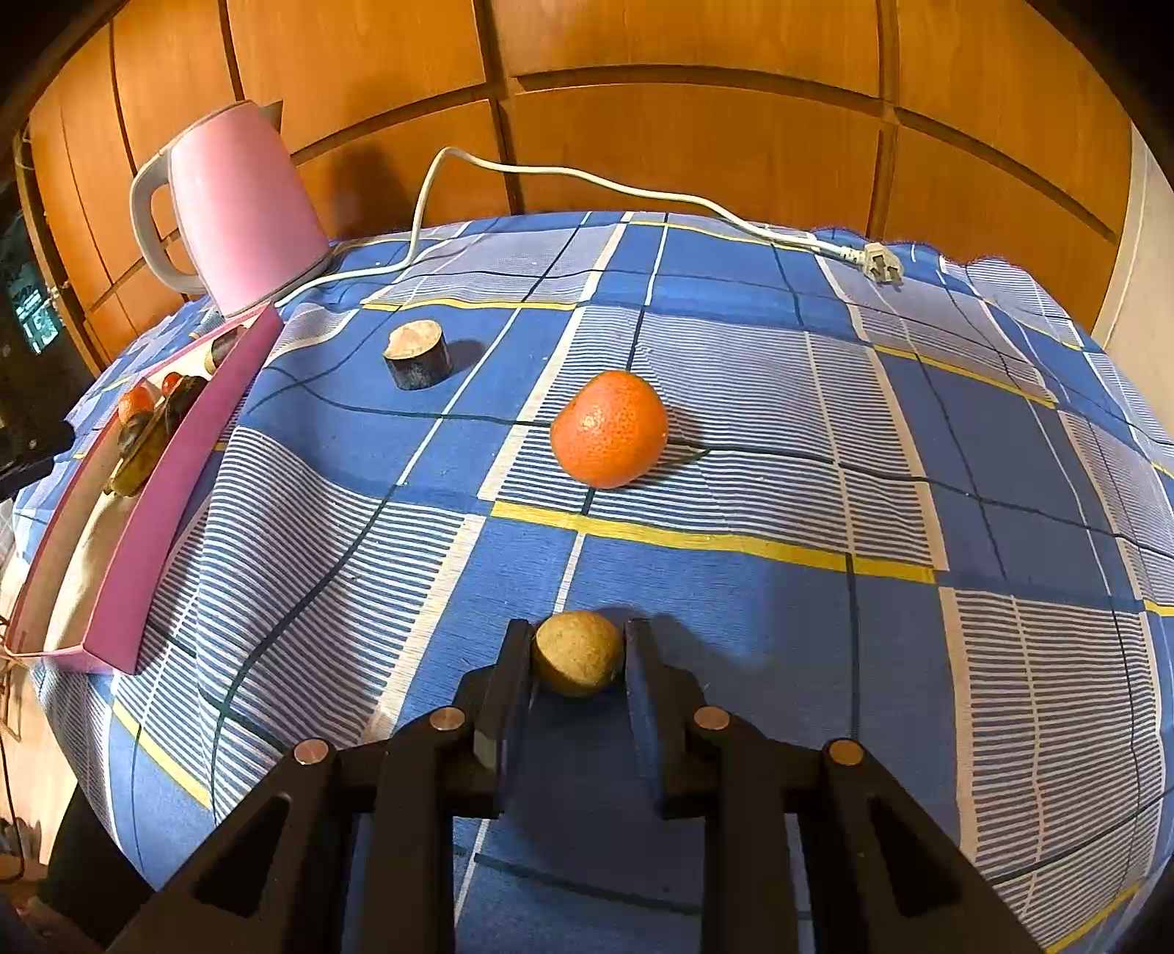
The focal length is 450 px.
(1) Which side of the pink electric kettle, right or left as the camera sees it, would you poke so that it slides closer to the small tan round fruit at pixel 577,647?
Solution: Left
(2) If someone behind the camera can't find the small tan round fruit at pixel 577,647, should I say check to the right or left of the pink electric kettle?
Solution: Right
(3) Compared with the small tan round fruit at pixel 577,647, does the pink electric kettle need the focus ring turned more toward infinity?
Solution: Yes
